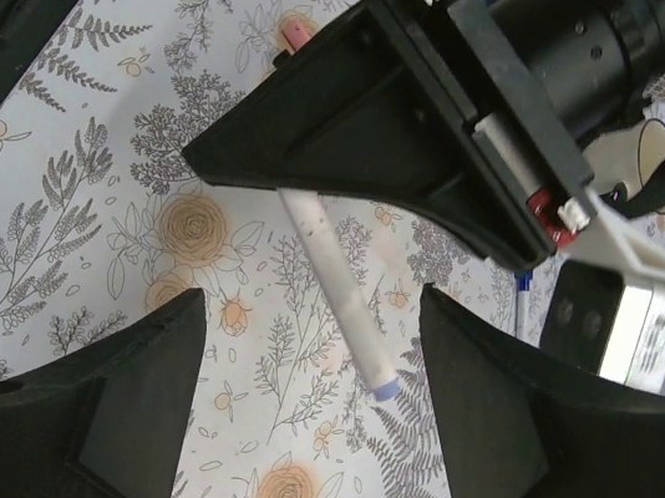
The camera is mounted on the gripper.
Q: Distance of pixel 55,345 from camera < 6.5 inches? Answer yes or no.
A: No.
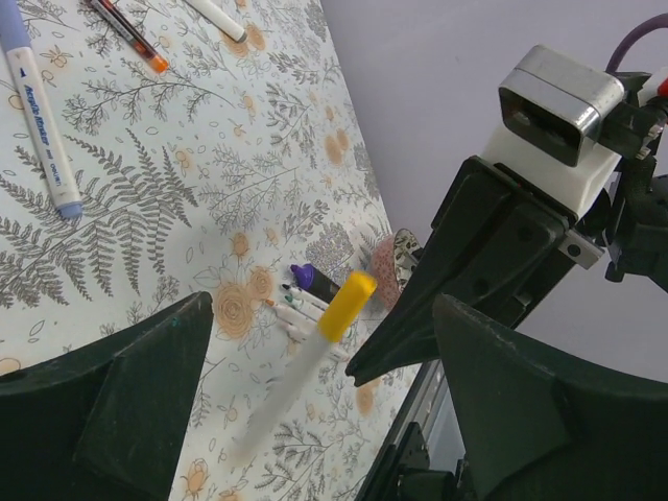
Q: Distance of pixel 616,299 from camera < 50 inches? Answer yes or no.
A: Yes.
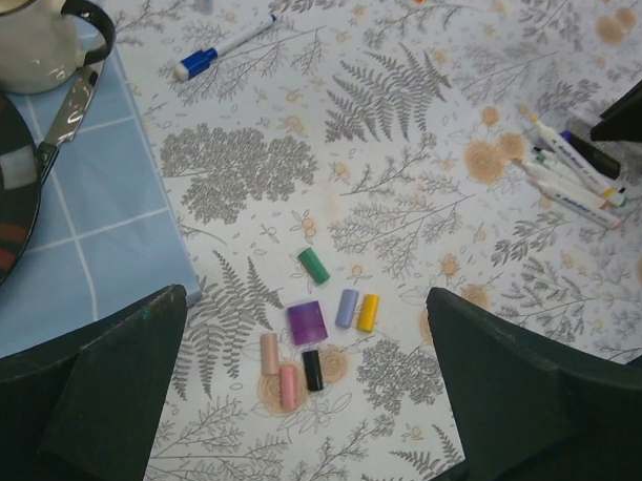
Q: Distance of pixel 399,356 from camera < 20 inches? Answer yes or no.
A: Yes.
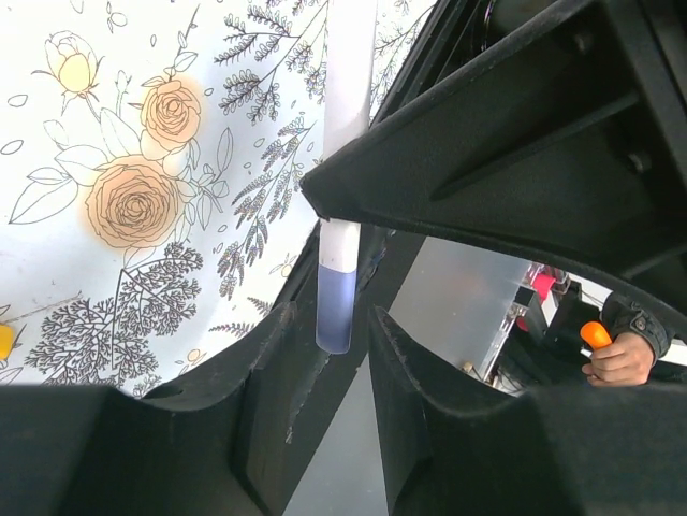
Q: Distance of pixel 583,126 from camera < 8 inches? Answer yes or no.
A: Yes.
